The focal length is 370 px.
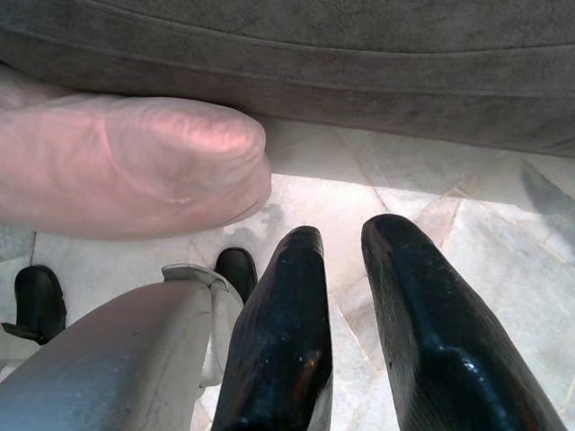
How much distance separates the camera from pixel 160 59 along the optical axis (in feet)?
0.98

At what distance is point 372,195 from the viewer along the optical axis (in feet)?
2.14

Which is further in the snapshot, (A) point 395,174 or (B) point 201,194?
(A) point 395,174

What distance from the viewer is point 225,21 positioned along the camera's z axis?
9.97 inches

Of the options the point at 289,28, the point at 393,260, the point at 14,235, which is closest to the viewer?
the point at 393,260

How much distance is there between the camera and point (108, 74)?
319 mm

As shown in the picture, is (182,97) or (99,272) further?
(99,272)

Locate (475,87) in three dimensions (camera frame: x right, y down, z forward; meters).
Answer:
(0.166, -0.107, 0.317)

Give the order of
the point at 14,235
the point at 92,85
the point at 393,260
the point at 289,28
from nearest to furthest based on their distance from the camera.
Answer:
1. the point at 393,260
2. the point at 289,28
3. the point at 92,85
4. the point at 14,235

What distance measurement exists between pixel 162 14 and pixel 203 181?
0.16 m

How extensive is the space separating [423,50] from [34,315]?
684 mm

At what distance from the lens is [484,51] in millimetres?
270

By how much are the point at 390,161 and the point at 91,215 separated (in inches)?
19.13

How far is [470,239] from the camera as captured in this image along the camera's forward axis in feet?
2.19

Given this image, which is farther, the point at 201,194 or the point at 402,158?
the point at 402,158

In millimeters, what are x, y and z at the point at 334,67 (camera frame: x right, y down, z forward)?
(39, -117, 301)

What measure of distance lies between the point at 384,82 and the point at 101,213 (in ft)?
1.05

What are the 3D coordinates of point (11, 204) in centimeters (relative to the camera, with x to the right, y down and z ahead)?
(-29.8, -0.4, 38.5)

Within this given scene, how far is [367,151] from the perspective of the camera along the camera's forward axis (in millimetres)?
649

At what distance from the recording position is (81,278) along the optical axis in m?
0.63

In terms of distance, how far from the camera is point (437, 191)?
0.66 m

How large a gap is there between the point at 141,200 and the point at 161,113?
11.4 cm

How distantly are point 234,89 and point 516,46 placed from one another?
0.23 m
